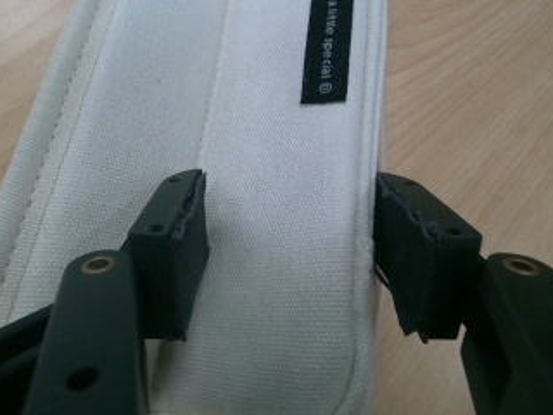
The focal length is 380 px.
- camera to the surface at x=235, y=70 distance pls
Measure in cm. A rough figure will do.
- I'd estimate 15 cm.
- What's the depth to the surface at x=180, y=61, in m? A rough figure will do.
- It's roughly 0.14 m from the lens.
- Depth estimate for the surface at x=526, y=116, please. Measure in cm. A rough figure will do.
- 16 cm or so.
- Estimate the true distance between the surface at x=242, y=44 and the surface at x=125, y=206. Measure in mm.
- About 82 mm.
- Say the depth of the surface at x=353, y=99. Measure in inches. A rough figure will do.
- Depth: 5 in.
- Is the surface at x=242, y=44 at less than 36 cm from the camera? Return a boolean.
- True
